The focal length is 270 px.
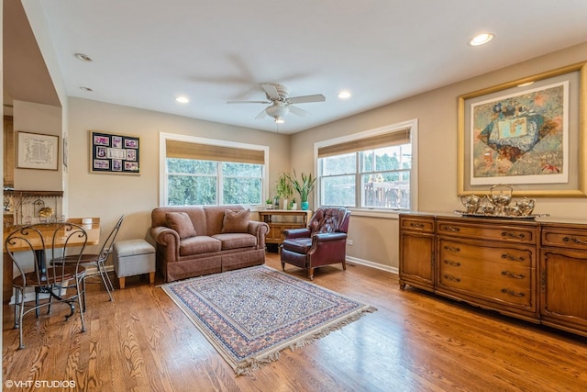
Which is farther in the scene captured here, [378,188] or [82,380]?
[378,188]

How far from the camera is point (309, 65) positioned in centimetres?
305

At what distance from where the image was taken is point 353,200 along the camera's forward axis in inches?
196

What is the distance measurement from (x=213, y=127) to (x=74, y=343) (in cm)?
394

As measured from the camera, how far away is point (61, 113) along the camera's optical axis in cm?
323

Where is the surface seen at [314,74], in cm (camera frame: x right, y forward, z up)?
(25, 327, 144)

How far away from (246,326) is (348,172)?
11.1 feet

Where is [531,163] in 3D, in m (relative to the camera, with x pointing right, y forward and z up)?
(2.50, 2.89, 0.34)

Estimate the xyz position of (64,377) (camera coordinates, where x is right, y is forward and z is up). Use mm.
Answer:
(-1534, 1843, -1217)

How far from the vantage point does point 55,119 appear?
126 inches

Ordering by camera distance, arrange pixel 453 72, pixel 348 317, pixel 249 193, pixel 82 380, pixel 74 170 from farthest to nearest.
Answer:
pixel 249 193, pixel 74 170, pixel 453 72, pixel 348 317, pixel 82 380

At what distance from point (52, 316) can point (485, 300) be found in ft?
14.1

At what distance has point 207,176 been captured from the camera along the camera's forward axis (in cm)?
525

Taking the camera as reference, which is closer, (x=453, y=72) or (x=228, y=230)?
(x=453, y=72)

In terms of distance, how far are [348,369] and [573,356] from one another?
175cm

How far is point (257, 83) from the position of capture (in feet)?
11.4

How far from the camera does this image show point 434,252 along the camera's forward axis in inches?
125

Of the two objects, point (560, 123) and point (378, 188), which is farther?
point (378, 188)

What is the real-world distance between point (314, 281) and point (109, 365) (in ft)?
7.87

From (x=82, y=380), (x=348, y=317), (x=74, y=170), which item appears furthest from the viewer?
(x=74, y=170)

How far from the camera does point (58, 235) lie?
8.75 feet

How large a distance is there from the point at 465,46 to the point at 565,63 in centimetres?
100

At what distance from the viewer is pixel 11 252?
7.28 feet
